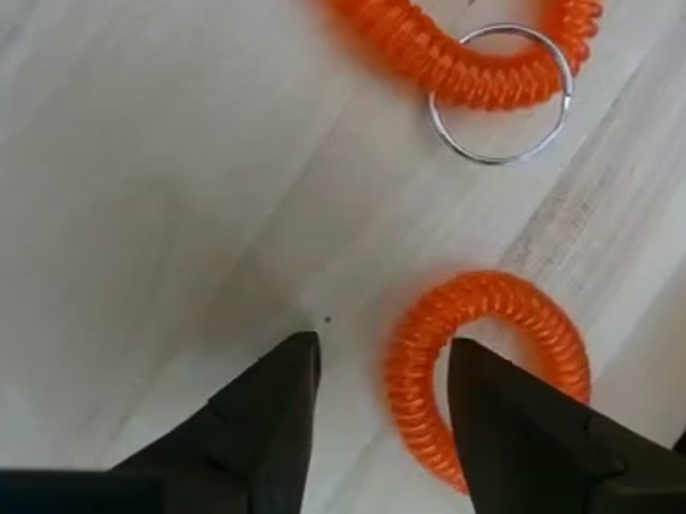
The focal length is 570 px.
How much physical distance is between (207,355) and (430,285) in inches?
1.85

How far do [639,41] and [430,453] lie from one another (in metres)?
0.094

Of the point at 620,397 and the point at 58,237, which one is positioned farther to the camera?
the point at 620,397

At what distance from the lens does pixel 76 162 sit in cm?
9.6

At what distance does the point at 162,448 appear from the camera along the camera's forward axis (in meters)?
0.062

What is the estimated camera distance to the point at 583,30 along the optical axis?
0.110 meters

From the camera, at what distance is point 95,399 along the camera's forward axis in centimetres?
10.6

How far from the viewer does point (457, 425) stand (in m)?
0.098

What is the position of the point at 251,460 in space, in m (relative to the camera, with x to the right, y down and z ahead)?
(-0.010, 0.022, 0.061)

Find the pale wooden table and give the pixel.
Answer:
[18, 202]

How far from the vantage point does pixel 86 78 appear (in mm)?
93

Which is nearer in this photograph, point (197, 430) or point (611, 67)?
point (197, 430)

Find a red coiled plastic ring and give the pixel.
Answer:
[418, 346]

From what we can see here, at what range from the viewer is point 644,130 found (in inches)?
4.78

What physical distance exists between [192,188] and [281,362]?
0.036 metres

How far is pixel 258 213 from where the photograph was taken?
0.347ft

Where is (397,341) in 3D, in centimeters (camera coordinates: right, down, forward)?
(1.1, 1.7, 11.6)

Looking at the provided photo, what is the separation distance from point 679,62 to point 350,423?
102 millimetres

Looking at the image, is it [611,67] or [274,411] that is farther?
[611,67]
